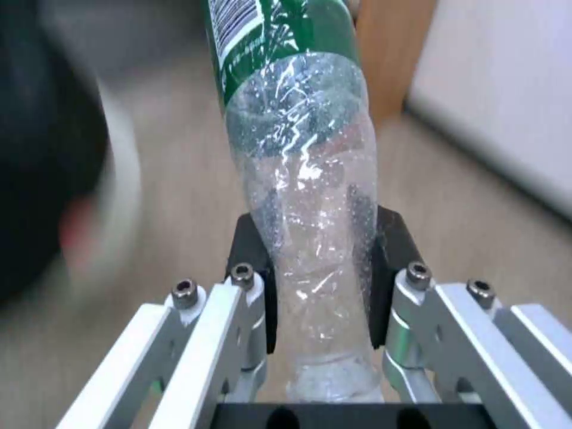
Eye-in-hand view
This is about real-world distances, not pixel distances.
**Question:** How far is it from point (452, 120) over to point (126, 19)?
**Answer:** A straight line from point (452, 120) to point (126, 19) would be 88.7 centimetres long.

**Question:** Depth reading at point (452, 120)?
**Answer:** Along the camera's viewing axis, point (452, 120) is 79.5 centimetres out.

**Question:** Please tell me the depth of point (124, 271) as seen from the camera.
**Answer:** The distance from the camera to point (124, 271) is 51.6 centimetres.

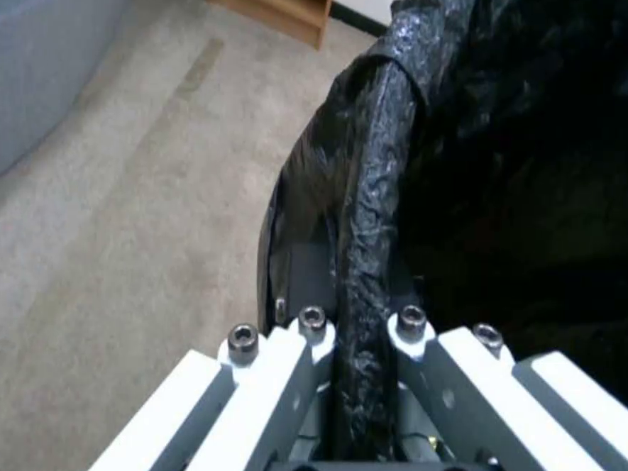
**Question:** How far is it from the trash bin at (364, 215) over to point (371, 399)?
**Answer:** A straight line from the trash bin at (364, 215) to point (371, 399) would be 3.7 centimetres long.

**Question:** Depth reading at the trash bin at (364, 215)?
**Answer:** Along the camera's viewing axis, the trash bin at (364, 215) is 9.9 centimetres out.

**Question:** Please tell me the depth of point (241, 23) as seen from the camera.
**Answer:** The distance from the camera to point (241, 23) is 109.1 centimetres.

